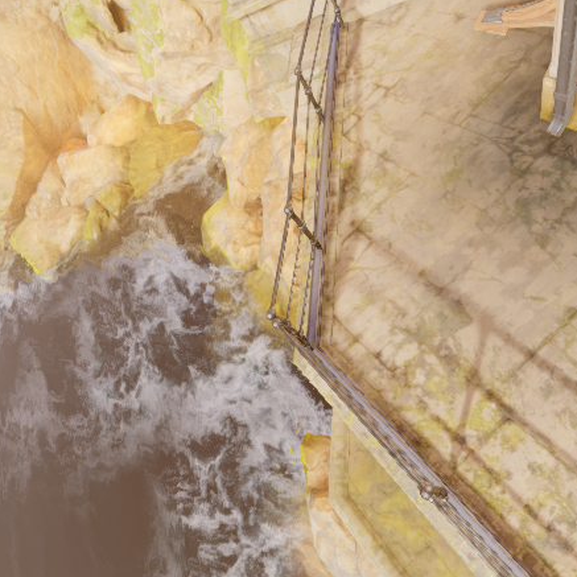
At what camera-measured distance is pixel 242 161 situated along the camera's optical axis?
17690mm

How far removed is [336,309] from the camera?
509cm

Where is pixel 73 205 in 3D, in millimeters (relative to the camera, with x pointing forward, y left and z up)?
(22237, 11657, 4516)

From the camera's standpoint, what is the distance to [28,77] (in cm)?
1940

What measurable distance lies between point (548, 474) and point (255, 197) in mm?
14840

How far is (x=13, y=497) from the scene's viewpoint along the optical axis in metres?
18.1

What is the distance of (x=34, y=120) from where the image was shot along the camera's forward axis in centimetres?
2074

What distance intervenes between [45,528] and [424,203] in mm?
19359

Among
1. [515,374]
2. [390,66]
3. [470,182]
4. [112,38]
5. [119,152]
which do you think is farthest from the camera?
[119,152]

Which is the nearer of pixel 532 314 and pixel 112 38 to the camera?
pixel 532 314

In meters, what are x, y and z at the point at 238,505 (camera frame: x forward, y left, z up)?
(13.78, 1.66, -7.02)

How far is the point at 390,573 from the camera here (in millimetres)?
8469

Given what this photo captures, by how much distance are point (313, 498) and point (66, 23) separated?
2200 centimetres

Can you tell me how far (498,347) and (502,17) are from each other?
177 inches

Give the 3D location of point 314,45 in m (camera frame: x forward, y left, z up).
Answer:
(8.79, -0.54, 5.09)

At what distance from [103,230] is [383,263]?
2004cm

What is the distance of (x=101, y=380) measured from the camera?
1870 cm

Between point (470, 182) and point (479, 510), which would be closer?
point (479, 510)

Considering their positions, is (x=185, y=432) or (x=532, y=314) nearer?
(x=532, y=314)

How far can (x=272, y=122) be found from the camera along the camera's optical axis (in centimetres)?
1769

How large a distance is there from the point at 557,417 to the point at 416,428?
1179mm

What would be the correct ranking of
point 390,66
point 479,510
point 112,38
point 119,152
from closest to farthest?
point 479,510 → point 390,66 → point 112,38 → point 119,152

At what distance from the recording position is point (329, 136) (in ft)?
20.2
